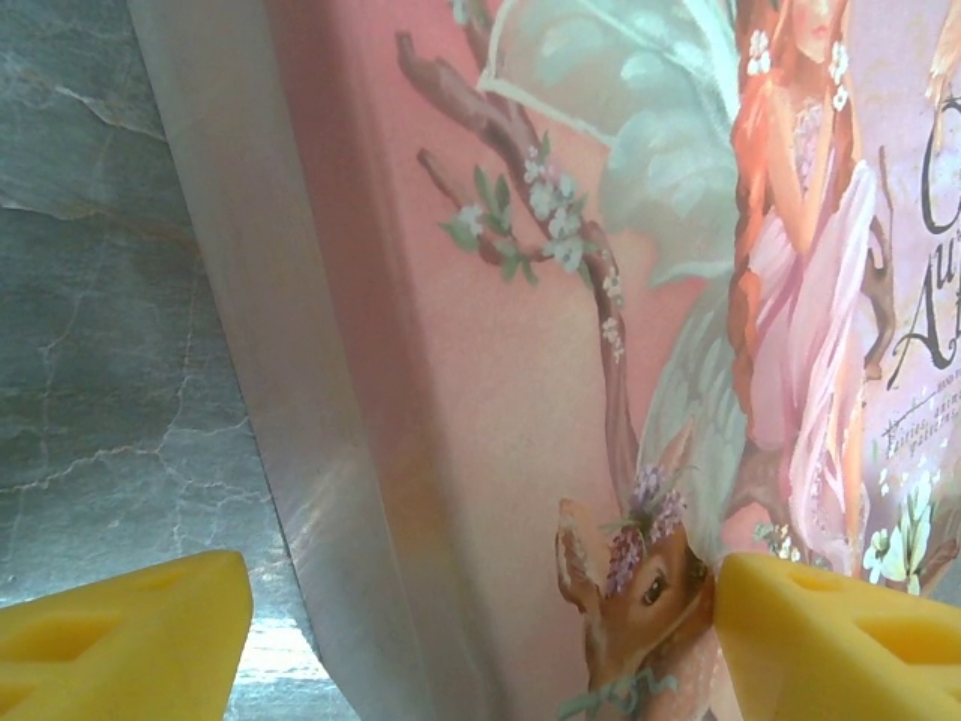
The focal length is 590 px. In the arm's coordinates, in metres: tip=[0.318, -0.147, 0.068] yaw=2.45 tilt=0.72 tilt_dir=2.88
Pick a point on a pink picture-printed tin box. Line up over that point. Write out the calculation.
Pink picture-printed tin box: pixel (638, 239)
Spot straight below the gripper: (480, 580)
Error right in the picture ≈ 0.007 m
Error up in the picture ≈ 0.053 m
Picture right, in the arm's axes = (cos(yaw), sin(yaw)) = (cos(2.45), sin(2.45)) = (-0.770, 0.638)
Picture up, in the arm's axes = (-sin(yaw), cos(yaw)) = (-0.638, -0.770)
Move = error right * picture right + error up * picture up = 0.007 * (-0.770, 0.638) + 0.053 * (-0.638, -0.770) = (-0.039, -0.036) m
New position = tip + move = (0.318, -0.147) + (-0.039, -0.036) = (0.279, -0.183) m
Length of the move = sqrt((-0.039)^2 + (-0.036)^2) = 0.053 m
Already lined up (within 0.02 m)? 0.053 >= 0.02, so no
